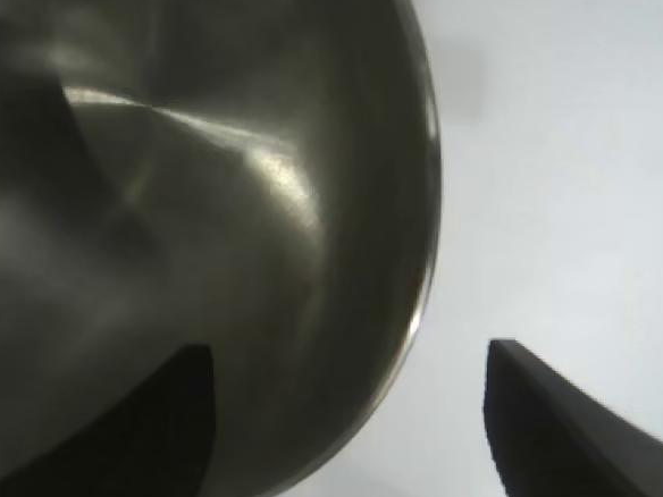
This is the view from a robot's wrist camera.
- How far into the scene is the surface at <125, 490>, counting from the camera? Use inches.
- 3.1 inches
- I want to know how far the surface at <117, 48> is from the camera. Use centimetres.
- 20.3 centimetres
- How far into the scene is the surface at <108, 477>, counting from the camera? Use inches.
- 2.9 inches
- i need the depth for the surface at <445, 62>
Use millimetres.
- 189 millimetres
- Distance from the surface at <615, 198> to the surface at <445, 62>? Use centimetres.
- 7.3 centimetres
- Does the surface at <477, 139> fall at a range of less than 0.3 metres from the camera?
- yes
